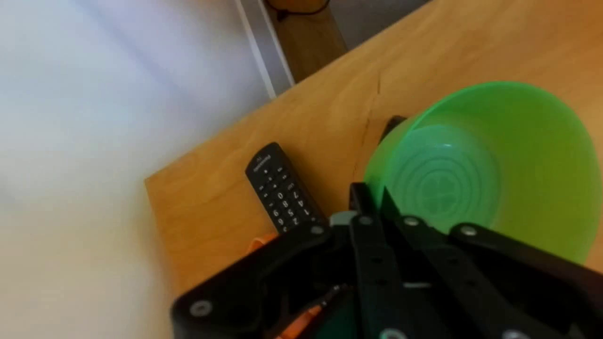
**Question:** How far into the scene is the round green plastic bowl @ (485, 164), counting from the camera, in cm?
**Answer:** 20.6 centimeters.

**Question:** Say which is more distant from the camera: the spot at pixel (589, 290) or the spot at pixel (77, 228).
**Answer:** The spot at pixel (77, 228).

**Question:** Find the distance between the spot at pixel (491, 189) and the camera. Give it in cm.
**Answer:** 20.8 centimeters.

**Question:** From where this photo was taken, how far away is the spot at pixel (287, 200), in cm?
**Answer:** 34.0 centimeters.

